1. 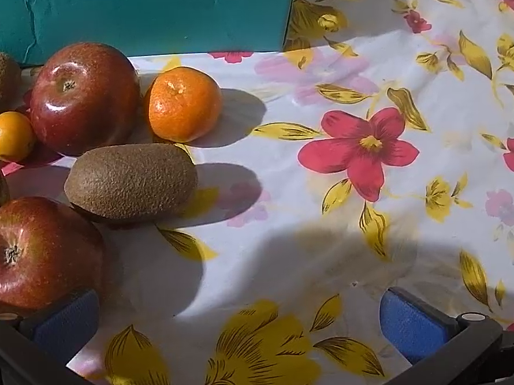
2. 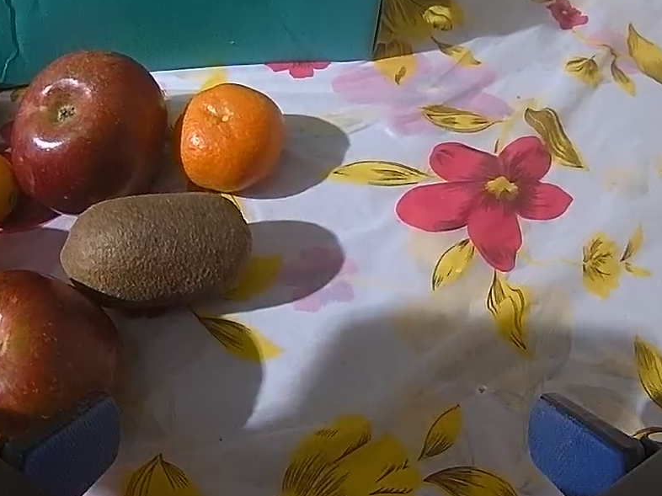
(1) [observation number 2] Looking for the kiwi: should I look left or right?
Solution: left
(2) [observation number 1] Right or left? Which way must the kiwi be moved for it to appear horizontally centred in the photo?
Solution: right
